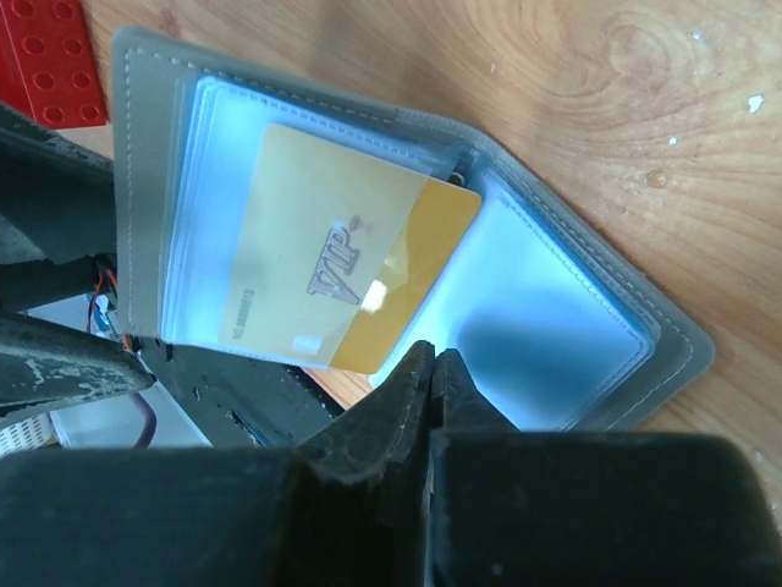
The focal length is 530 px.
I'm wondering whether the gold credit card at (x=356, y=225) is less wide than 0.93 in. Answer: no
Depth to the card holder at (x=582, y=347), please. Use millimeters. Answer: 128 mm
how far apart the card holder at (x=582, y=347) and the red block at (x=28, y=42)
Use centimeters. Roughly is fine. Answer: 30 cm
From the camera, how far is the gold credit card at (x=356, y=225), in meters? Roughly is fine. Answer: 0.13 m
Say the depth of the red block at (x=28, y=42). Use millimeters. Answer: 251 mm
